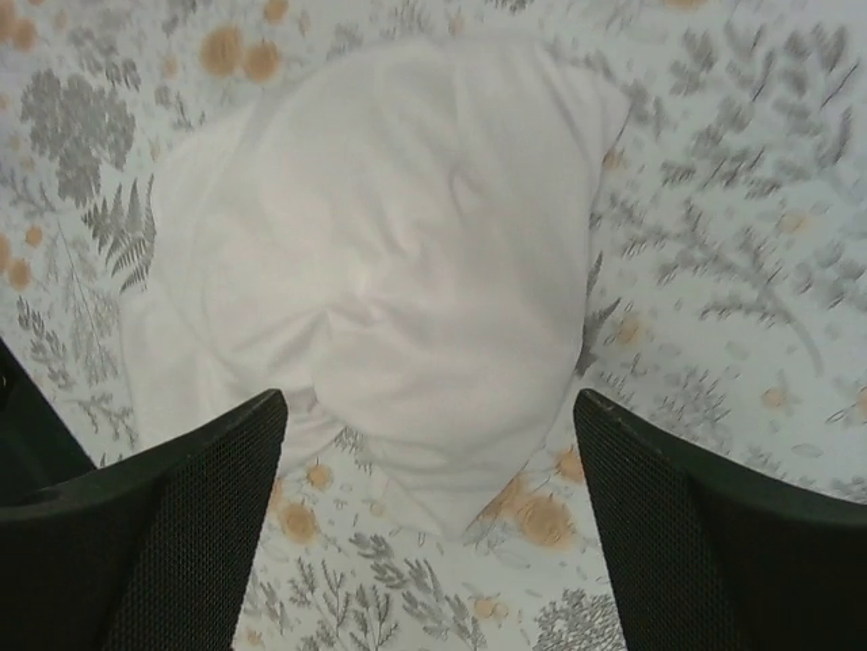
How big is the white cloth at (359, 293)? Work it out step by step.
Real size ≈ 27.8 cm
Opposite edges: (319, 449), (425, 40)
Size in pixels = sqrt((425 - 319)^2 + (449 - 40)^2) = 423 px
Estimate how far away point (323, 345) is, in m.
0.298
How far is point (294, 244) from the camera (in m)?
0.328
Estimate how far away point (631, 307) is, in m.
0.293
